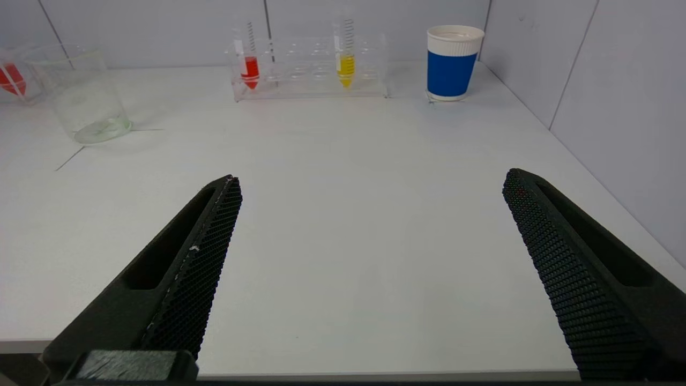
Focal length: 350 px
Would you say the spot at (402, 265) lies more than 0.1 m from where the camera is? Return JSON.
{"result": true}
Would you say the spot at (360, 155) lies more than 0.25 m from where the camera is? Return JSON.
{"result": true}
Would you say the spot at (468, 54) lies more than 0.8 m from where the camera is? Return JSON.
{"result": false}
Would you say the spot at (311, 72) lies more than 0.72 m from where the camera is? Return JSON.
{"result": false}
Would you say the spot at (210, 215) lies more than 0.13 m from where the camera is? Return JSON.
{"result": false}
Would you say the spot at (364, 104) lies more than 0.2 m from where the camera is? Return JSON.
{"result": true}
